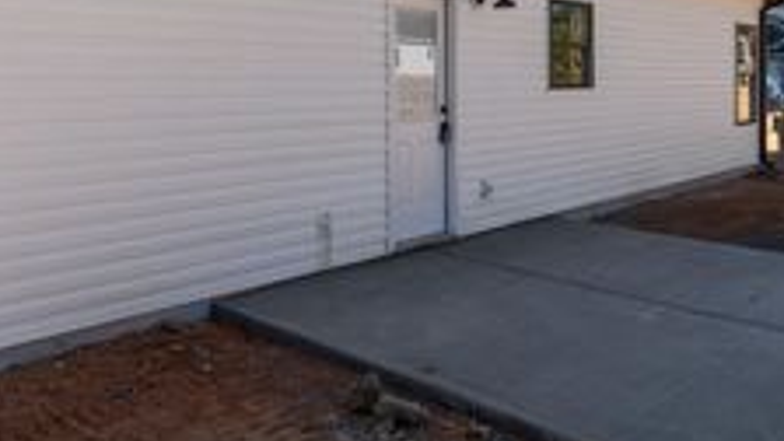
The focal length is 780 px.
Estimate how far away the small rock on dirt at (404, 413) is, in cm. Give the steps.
Opposite edges: (375, 405), (429, 422)
Actual span ≈ 27.8 cm
Span in pixels = √((429 - 375)² + (422 - 405)²) = 57 px
Distance from the camera = focal length · actual span / span in pixels = 780 · 27.8 / 57 = 380.4 cm
